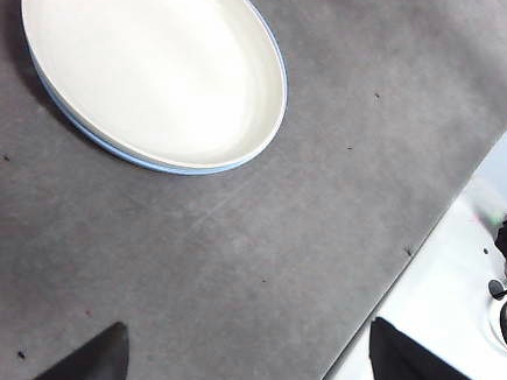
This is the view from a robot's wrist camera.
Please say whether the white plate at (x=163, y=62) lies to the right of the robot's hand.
No
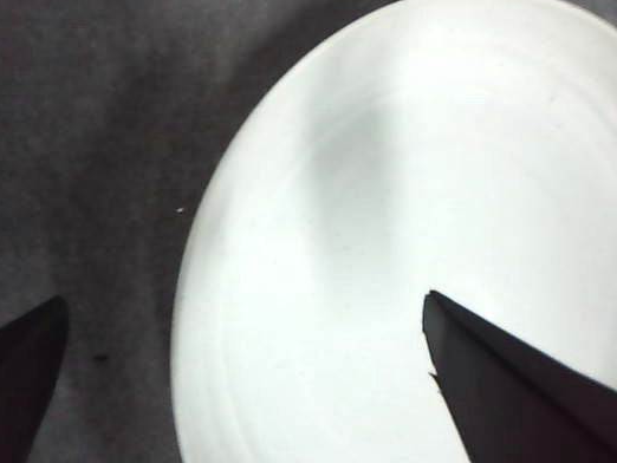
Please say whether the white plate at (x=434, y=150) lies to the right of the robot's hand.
Yes
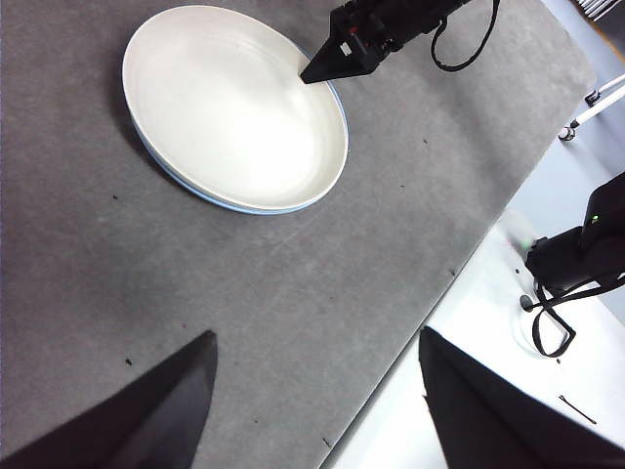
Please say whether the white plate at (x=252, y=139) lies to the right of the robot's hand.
No
